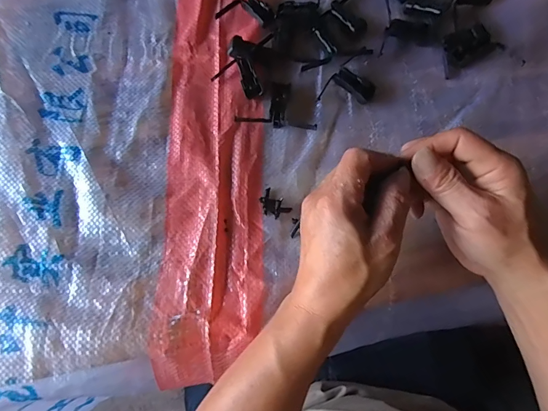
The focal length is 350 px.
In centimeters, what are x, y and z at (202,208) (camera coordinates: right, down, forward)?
(-6.8, 0.3, 34.1)

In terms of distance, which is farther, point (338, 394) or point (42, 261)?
point (338, 394)

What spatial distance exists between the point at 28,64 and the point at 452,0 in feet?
1.55

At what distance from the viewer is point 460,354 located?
0.45 meters

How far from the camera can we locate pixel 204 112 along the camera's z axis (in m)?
0.37

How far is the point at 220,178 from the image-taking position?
34.7 centimetres

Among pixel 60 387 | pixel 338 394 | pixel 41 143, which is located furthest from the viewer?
pixel 338 394

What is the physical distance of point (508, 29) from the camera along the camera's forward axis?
390 mm

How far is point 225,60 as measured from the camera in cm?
39.1

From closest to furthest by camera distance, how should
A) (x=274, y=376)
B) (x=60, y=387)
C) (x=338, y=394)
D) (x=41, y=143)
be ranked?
(x=274, y=376), (x=60, y=387), (x=41, y=143), (x=338, y=394)

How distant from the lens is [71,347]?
300 millimetres

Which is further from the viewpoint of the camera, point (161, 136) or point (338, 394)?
point (338, 394)

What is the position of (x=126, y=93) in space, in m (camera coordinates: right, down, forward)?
(-0.158, -0.120, 0.379)

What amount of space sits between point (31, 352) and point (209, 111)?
27.4 centimetres

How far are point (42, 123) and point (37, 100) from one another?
1.14 inches

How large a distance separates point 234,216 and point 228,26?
22.5 centimetres

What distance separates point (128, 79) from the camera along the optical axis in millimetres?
385

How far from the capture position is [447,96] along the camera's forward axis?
1.252 feet

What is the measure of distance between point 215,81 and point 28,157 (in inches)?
8.02

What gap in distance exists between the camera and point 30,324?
0.31 meters

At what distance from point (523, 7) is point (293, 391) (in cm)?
46.1

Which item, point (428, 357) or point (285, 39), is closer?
point (285, 39)

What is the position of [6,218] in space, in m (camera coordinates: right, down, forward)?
(-0.256, 0.012, 0.339)
